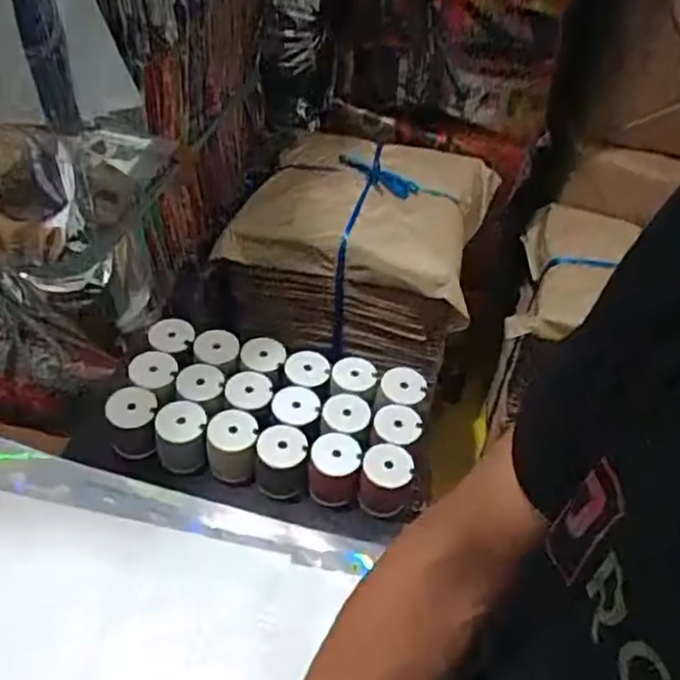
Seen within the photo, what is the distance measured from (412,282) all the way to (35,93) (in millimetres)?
595

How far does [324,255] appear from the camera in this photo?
1.07 m

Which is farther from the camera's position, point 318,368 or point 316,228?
point 316,228

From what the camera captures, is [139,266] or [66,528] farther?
[139,266]

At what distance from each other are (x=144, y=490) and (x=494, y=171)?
2.829 feet

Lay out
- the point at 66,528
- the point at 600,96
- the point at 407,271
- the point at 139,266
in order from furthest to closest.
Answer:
1. the point at 600,96
2. the point at 407,271
3. the point at 139,266
4. the point at 66,528

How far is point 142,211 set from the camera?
86.4cm

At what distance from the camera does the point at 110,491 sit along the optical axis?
750mm

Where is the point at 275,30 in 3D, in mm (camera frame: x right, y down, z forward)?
(-119, -568, 1254)

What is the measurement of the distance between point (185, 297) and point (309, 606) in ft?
1.69

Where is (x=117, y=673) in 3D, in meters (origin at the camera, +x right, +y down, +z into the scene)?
(-0.207, 0.311, 0.636)

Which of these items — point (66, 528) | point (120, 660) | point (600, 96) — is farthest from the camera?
point (600, 96)

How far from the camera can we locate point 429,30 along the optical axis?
114.1cm

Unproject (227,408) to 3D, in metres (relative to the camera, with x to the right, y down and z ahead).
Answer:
(-0.129, 0.079, 0.779)

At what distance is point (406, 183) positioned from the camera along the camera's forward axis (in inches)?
44.44

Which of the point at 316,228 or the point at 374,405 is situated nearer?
the point at 374,405

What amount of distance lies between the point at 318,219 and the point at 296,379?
1.176 ft

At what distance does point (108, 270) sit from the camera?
84.0cm

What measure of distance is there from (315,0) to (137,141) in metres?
0.71

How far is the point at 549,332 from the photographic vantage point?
3.956 feet

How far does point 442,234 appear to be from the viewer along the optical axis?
1076 millimetres

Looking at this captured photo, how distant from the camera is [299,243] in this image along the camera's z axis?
1.07 m

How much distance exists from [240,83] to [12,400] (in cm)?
57.5
